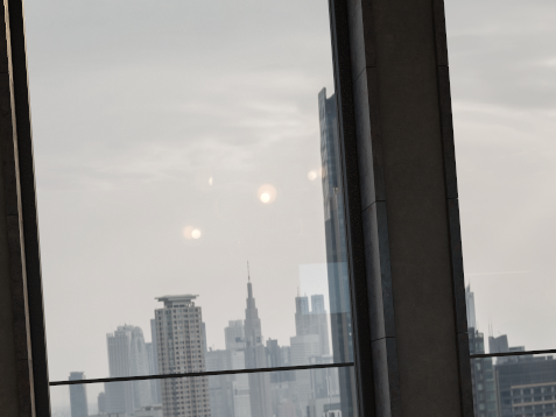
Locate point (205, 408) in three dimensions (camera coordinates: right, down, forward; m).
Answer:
(-0.33, 0.90, 4.59)

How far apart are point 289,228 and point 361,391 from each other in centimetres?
83

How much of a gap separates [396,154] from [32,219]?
1.64 metres

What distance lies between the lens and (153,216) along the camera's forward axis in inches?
186

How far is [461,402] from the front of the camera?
4.51 meters

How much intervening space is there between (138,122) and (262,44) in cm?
69

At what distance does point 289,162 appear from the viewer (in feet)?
16.0

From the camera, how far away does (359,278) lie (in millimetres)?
4786

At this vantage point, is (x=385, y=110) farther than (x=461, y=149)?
No

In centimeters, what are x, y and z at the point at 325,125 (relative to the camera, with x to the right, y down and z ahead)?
(22, -38, 495)

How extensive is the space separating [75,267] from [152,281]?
1.14 feet

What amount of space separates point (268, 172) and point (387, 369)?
1.08m

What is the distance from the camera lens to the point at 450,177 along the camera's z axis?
15.3 feet

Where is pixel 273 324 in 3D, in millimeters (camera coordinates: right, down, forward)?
(-22, 529, 4720)

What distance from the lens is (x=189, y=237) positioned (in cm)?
474

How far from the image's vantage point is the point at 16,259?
14.1ft

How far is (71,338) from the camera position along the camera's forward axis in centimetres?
456

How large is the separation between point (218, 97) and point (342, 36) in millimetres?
647

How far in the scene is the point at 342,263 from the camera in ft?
15.8

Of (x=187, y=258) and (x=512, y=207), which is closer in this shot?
(x=187, y=258)
